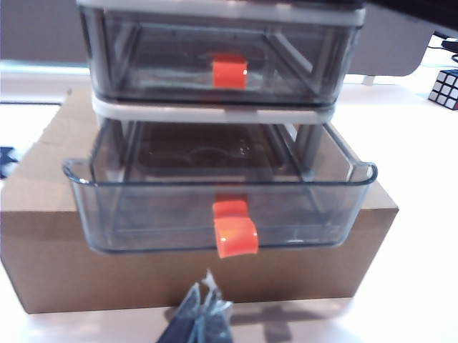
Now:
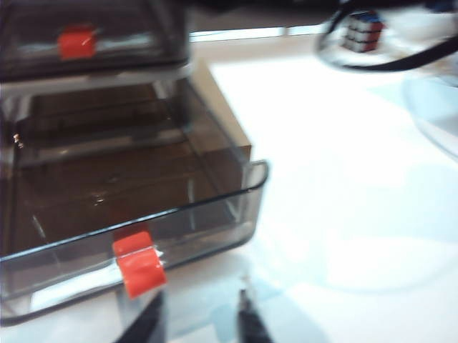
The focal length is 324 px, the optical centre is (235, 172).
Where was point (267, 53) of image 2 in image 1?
[350, 100]
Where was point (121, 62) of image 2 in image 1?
[263, 98]
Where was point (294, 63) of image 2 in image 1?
[381, 113]
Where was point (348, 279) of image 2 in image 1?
out of view
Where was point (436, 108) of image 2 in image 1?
out of view
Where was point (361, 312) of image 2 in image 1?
out of view
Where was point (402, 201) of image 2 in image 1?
out of view
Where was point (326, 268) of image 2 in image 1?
out of view
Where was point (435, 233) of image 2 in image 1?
out of view
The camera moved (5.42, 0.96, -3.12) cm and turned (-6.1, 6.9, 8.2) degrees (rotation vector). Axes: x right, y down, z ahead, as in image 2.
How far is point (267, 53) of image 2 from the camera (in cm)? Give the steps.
Same point in image 1: (350, 100)
Lens distortion: small
With the camera's turn undone = (350, 100) rotated by (6.1, -6.9, -8.2) degrees = (297, 53)
Disparity in x = 297 - 267 = 30 px
Pixels from centre = 297 - 235 = 62 px
Depth = (focal length · move right - pixels from centre · move ahead) / disparity = (324 · 5.42 - 62 · (-3.12)) / 30 = (1756.08 - (-193.44)) / 30 = 1949.52 / 30 = 65.0 cm
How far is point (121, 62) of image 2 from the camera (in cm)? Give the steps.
Same point in image 1: (263, 98)
Lens distortion: small
With the camera's turn undone = (263, 98) rotated by (6.1, -6.9, -8.2) degrees = (211, 60)
Disparity in x = 211 - 121 = 90 px
Pixels from centre = 211 - 235 = -24 px
Depth = (focal length · move right - pixels from centre · move ahead) / disparity = (324 · 5.42 - (-24) · (-3.12)) / 90 = (1756.08 - 74.88) / 90 = 1681.2 / 90 = 18.7 cm
